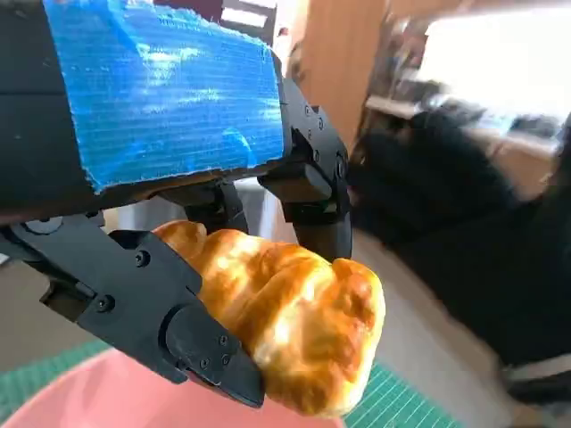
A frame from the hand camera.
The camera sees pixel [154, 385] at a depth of 0.260 metres.
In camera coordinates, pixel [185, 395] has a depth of 0.272 metres.
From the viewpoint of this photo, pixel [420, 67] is 2.411 metres away.
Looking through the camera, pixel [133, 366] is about 0.250 metres away.
